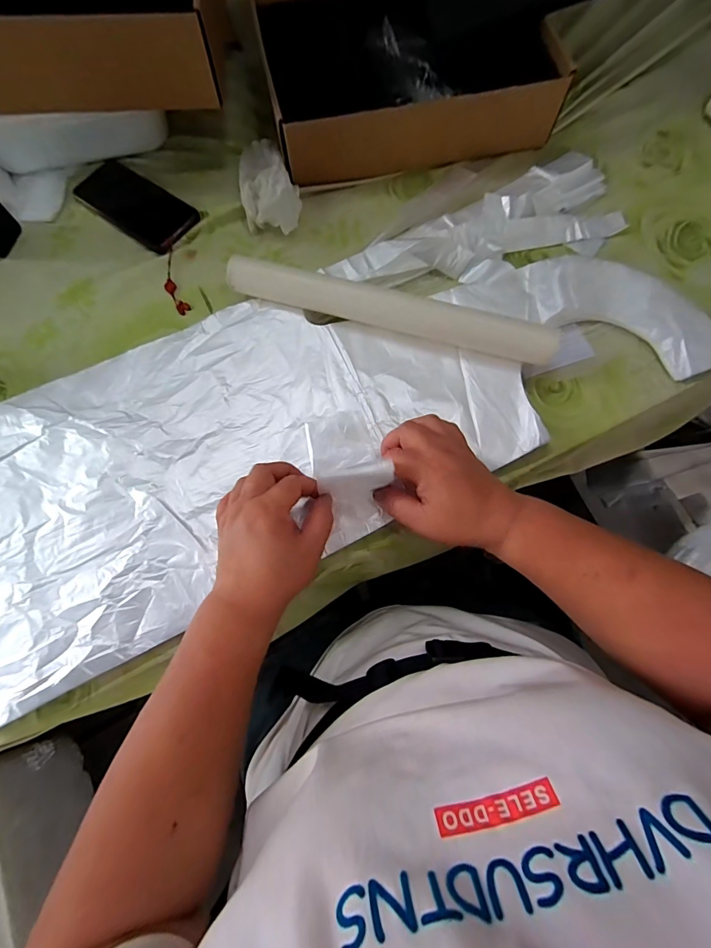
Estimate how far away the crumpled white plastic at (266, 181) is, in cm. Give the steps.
Opposite edges: (264, 138), (285, 234)
Real size across the line of sight ≈ 12.7 cm
Size in the image = sqrt((285 - 264)^2 + (234 - 138)^2) = 98 px
Focal length ≈ 400 px
Depth = focal length * real size / size in the image = 400 * 12.7 / 98 = 51.8 cm
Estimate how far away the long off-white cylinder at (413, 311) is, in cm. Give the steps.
Opposite edges: (226, 272), (556, 350)
Real size across the line of sight ≈ 37.3 cm
Size in the image = sqrt((556 - 226)^2 + (350 - 272)^2) = 339 px
Depth = focal length * real size / size in the image = 400 * 37.3 / 339 = 44.0 cm
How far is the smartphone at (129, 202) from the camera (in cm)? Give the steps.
Opposite edges: (89, 174), (182, 238)
Real size across the line of sight ≈ 14.6 cm
Size in the image = sqrt((182 - 89)^2 + (238 - 174)^2) = 113 px
Depth = focal length * real size / size in the image = 400 * 14.6 / 113 = 51.7 cm
